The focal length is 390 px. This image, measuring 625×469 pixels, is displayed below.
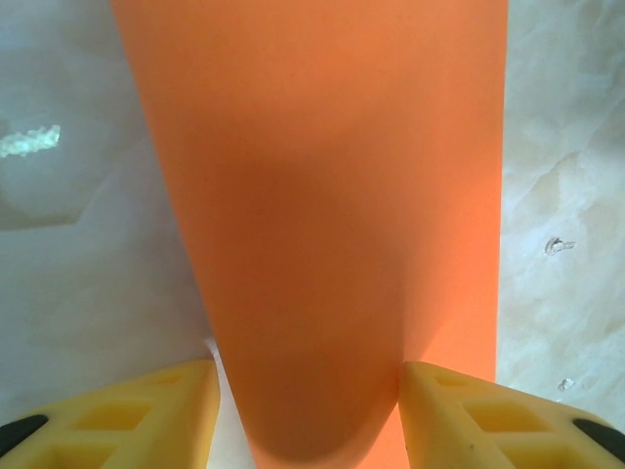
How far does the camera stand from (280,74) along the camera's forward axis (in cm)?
7.5

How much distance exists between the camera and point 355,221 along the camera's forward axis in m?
0.091

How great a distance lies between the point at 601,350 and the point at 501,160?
0.114 m

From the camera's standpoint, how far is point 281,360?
9.7 centimetres

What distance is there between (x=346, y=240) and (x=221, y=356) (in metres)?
0.041

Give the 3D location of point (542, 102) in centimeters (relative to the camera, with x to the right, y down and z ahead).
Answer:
(6.5, -3.7, 10.4)

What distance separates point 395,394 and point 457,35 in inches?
3.79

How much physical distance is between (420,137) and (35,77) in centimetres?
7.7

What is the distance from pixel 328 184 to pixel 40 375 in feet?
0.239

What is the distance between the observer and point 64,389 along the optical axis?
0.081 m

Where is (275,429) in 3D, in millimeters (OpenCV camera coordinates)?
(-8, 52, 104)

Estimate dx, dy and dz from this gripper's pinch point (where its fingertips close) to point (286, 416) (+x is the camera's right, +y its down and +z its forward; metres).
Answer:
(-0.006, 0.014, 0.010)

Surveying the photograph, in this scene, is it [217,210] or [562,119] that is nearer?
[217,210]

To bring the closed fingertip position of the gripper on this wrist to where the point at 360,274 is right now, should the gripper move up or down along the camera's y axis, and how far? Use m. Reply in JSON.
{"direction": "up", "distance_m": 0.025}

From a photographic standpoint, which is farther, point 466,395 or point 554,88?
point 554,88

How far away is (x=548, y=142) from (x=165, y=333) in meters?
0.115

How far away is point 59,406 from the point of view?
6.7cm

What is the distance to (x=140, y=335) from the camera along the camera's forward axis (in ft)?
0.274

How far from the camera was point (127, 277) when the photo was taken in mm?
78

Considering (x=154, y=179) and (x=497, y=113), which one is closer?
(x=154, y=179)

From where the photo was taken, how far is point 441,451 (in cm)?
6.6

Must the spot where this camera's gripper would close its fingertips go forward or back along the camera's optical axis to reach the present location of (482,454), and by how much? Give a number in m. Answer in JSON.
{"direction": "back", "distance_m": 0.040}

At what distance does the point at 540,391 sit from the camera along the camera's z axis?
154mm

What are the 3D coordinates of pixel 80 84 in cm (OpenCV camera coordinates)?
(-3.8, -2.6, 6.5)

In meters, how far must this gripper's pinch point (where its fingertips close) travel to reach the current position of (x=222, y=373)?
0.022
